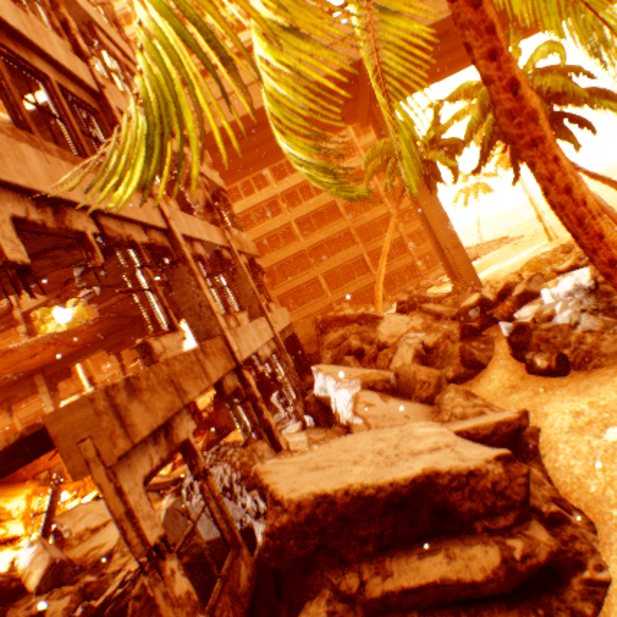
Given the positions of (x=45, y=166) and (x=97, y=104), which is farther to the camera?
(x=97, y=104)

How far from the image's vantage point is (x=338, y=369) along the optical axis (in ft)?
44.4

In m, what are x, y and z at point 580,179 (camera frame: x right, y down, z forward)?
(1.83, -0.87, 2.86)

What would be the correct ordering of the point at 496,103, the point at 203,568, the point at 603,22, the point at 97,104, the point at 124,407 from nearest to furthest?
the point at 496,103 < the point at 603,22 < the point at 124,407 < the point at 203,568 < the point at 97,104

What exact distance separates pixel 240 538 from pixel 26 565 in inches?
216

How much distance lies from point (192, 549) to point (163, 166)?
592 cm

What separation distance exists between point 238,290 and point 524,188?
28.8m

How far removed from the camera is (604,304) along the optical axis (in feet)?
33.3

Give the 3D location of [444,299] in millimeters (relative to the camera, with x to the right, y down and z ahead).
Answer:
(5448, -422, 17814)

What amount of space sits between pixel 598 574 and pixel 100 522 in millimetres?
10809

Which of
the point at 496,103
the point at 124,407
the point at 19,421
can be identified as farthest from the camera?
the point at 19,421

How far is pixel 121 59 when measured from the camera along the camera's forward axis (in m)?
12.8

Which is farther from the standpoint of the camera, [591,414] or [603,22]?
[591,414]

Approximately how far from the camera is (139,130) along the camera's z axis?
174 centimetres

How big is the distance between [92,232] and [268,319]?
322 inches

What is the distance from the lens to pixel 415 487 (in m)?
5.43

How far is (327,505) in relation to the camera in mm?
5449

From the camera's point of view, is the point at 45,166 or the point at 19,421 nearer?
the point at 45,166

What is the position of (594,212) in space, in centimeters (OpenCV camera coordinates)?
(196, -66, 293)

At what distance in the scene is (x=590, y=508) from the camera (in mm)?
5822

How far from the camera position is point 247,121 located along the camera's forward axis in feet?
95.1

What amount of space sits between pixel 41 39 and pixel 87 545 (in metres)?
10.4

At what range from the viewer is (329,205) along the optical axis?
45.1 meters
